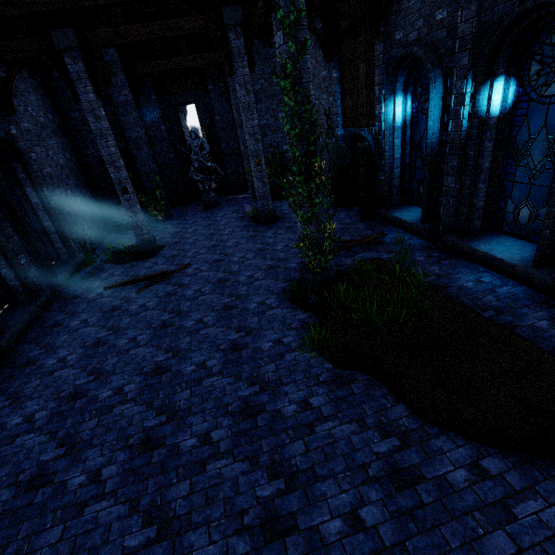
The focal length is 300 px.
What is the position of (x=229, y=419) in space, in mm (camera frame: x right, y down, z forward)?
(-715, 2107, 4436)

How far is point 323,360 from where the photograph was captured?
5179 millimetres

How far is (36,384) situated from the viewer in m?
5.78

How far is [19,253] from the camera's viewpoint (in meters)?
7.93

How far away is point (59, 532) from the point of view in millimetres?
3471

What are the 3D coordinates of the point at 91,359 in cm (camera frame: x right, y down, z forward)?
(-393, 173, 621)

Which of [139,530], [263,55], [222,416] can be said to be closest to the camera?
[139,530]

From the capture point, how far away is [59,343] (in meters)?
6.92

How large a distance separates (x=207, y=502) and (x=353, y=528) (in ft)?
5.39

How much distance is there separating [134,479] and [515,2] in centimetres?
923

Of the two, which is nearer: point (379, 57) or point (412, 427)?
point (412, 427)

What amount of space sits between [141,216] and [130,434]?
8.54 m

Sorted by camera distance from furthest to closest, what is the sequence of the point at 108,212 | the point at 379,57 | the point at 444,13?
the point at 108,212 > the point at 379,57 > the point at 444,13

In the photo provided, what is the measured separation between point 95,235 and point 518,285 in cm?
1520

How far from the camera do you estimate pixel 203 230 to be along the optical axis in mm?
12969

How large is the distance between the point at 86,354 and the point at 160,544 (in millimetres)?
4461

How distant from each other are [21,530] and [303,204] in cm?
633

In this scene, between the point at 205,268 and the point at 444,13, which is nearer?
the point at 444,13

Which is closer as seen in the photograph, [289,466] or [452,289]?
[289,466]

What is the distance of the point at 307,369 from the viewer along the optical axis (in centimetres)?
505

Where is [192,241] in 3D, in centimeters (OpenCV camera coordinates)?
(-344, -145, 1188)

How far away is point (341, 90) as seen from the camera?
1088cm

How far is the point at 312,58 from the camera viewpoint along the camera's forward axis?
12230mm
